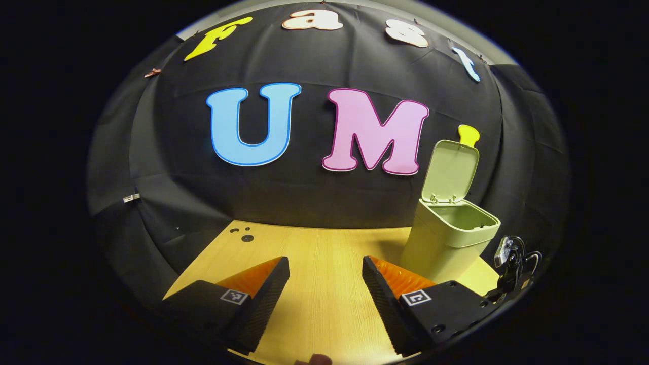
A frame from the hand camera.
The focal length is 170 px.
| nearest pick (point (x=340, y=235), the bin at (x=443, y=244)) | the bin at (x=443, y=244) |
| depth reading for point (x=233, y=143) | 46 cm |
| point (x=418, y=133) camera range | 48 cm |
